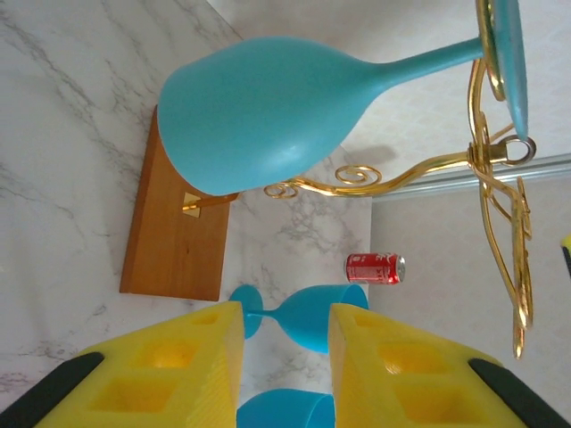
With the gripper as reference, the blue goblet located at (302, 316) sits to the right.
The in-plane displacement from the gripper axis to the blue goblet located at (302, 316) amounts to 15 millimeters right and 225 millimeters down.
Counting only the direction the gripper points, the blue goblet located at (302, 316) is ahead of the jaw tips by 219 millimeters.
